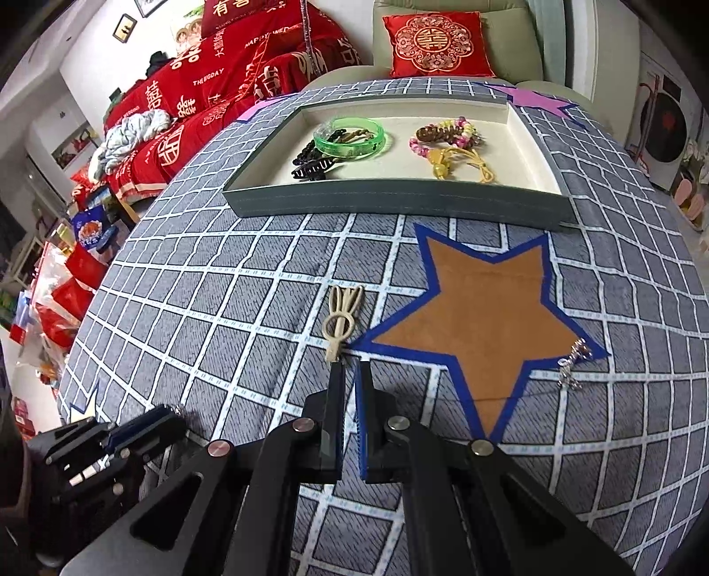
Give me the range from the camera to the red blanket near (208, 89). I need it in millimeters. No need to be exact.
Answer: about 1214 mm
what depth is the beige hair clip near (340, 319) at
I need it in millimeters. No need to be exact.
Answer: about 164 mm
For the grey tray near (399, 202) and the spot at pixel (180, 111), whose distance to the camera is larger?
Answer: the spot at pixel (180, 111)
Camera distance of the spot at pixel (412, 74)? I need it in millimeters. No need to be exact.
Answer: about 733 mm
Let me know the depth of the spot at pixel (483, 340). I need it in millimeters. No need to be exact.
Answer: about 138 mm
